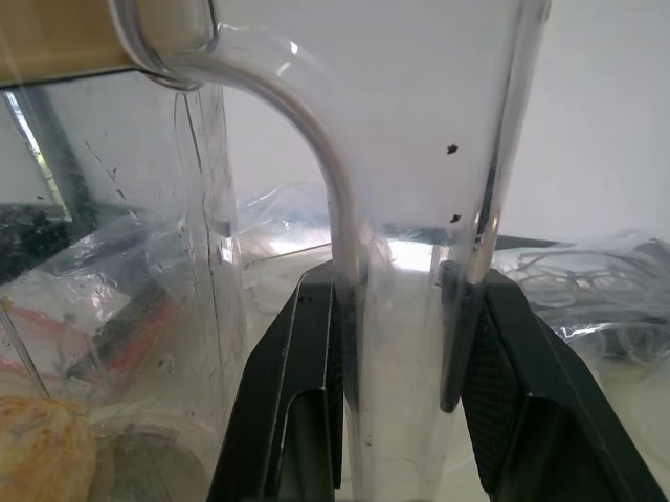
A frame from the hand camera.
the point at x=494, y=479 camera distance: 6.8 cm
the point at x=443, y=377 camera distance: 8.2 cm
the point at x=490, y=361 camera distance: 6.7 cm
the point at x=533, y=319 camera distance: 6.9 cm
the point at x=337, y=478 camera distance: 7.2 cm
